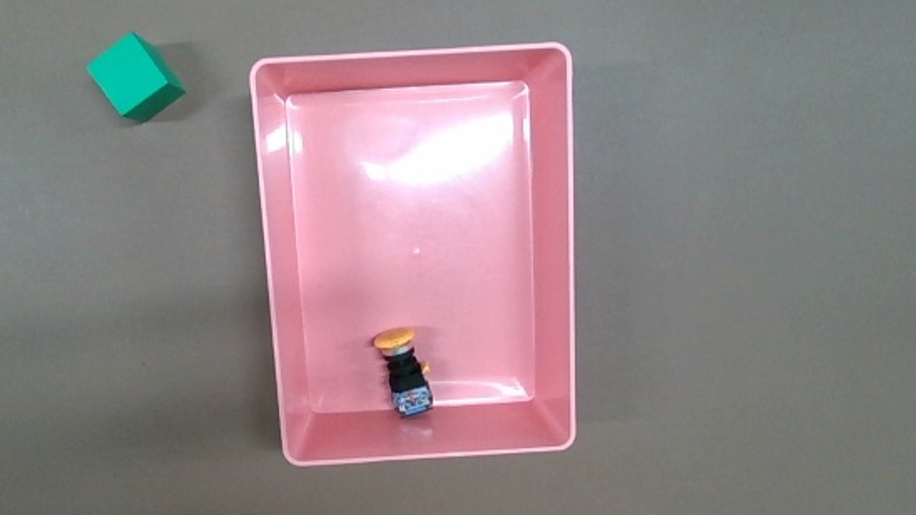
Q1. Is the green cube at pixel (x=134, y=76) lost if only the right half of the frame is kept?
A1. yes

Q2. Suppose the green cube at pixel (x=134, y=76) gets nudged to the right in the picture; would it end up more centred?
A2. yes

